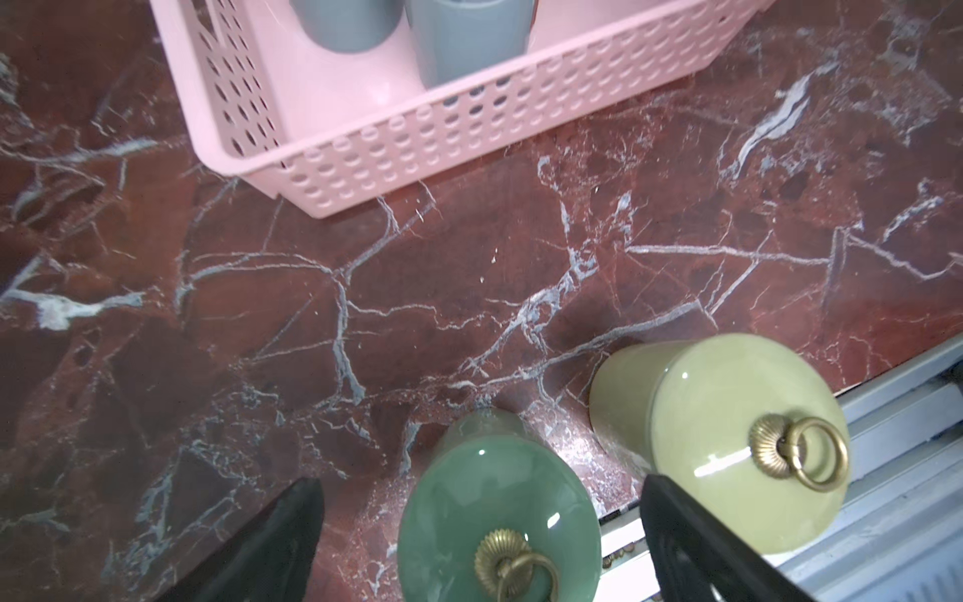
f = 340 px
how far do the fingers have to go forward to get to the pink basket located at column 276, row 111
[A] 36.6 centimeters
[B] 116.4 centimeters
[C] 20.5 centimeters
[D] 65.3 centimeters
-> [C]
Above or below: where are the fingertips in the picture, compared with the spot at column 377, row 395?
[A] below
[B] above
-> [A]
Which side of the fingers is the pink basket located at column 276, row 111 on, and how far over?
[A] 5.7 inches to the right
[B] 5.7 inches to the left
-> [B]
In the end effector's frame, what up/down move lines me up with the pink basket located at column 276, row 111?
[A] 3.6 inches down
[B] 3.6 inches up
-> [B]
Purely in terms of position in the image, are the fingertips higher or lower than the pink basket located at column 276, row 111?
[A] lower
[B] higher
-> [A]
